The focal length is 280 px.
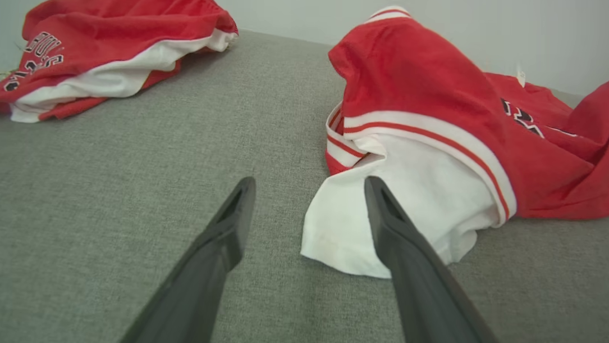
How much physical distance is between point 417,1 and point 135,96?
53.9cm

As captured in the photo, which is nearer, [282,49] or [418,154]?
[418,154]

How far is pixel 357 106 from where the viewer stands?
0.17 m

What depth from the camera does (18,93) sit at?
0.19m

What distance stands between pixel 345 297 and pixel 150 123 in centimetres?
18.2

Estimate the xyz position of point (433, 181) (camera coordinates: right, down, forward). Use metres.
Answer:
(0.074, 0.006, 0.159)

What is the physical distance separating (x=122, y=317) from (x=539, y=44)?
797 millimetres

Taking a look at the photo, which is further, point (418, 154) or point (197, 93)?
point (197, 93)

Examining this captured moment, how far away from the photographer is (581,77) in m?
0.59

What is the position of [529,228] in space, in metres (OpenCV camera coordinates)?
(0.156, 0.040, 0.189)

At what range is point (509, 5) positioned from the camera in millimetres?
512

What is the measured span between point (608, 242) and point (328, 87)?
25.3cm

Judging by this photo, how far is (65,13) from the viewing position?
9.54 inches

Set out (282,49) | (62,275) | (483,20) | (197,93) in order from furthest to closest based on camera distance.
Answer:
(483,20), (282,49), (197,93), (62,275)

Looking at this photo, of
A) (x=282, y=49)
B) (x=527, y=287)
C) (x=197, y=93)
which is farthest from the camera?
(x=282, y=49)

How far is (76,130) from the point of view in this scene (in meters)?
0.19

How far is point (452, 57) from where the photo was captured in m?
0.16

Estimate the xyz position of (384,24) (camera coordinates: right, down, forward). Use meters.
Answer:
(0.048, -0.088, 0.160)

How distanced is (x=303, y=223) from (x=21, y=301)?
0.15 metres

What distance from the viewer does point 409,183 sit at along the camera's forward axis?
0.16 m

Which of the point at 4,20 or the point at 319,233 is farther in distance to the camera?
the point at 4,20

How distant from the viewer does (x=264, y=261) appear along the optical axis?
155mm

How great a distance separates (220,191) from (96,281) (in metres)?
0.08
